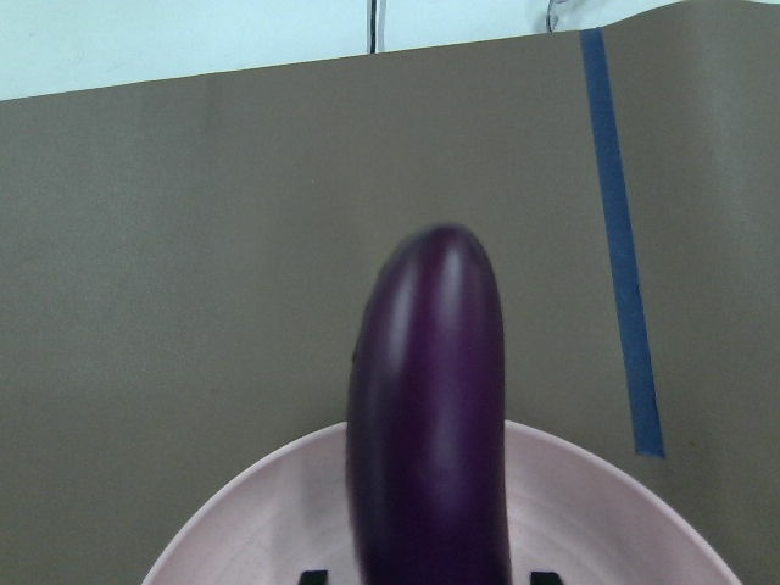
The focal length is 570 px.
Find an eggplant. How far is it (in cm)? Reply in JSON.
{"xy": [427, 494], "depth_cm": 15.8}
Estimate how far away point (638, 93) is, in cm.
25.6
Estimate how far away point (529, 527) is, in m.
0.204
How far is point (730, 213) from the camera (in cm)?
23.3
